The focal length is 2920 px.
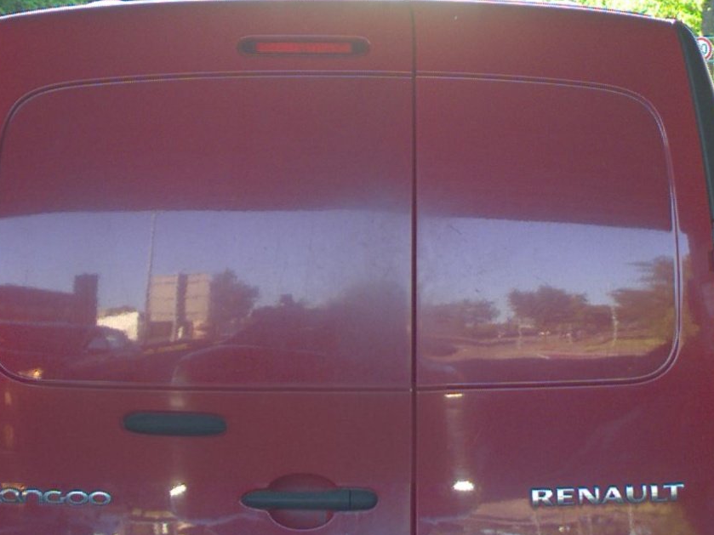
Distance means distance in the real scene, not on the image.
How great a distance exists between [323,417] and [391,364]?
0.16m

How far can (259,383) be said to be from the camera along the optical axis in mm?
5082

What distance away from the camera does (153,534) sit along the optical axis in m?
5.10

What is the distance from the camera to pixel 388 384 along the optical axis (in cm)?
506

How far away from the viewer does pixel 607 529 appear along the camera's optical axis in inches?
201

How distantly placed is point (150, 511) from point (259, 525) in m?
0.19

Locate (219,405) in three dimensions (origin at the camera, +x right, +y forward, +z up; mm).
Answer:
(-239, 5092, -237)

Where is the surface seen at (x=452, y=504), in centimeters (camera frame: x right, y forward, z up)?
(16, 507, -41)

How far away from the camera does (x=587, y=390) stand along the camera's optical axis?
5.10m

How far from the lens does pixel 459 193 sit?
5.09 m

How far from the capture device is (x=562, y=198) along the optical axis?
5.13 metres

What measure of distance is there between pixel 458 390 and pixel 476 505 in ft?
0.68

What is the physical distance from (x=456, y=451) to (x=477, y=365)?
15 centimetres

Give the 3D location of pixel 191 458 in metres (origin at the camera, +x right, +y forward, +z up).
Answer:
(-0.29, 5.08, -0.33)

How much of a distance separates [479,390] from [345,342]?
25cm

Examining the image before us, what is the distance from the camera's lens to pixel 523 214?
5.12 metres

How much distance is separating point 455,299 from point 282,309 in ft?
0.99

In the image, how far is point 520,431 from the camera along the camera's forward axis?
510cm
